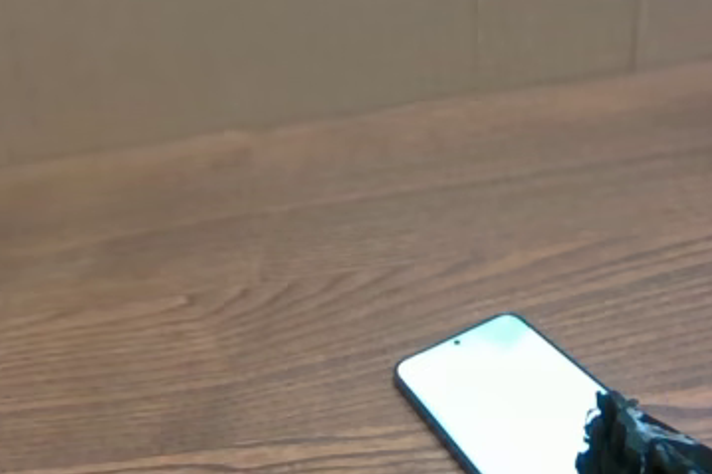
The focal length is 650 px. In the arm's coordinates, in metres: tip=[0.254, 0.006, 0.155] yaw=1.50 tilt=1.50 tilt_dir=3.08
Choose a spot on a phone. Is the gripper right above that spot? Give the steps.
Phone: pixel (500, 393)
Where the gripper would land: below the image
Gap right in the image ≈ 0.075 m
Gap up in the image ≈ 0.146 m
Image right, in the arm's axes = (cos(yaw), sin(yaw)) = (cos(1.50), sin(1.50)) = (0.071, 0.997)
Image up, in the arm's axes = (-sin(yaw), cos(yaw)) = (-0.997, 0.071)
Move = gap right · image right + gap up · image up = 0.075 · (0.071, 0.997) + 0.146 · (-0.997, 0.071) = (-0.140, 0.085) m
New position = tip + move = (0.254, 0.006) + (-0.140, 0.085) = (0.114, 0.091) m
Length of the move = √((-0.140)² + 0.085²) = 0.164 m
Lined up (within 0.02 m)? 0.164 ≥ 0.02, so no
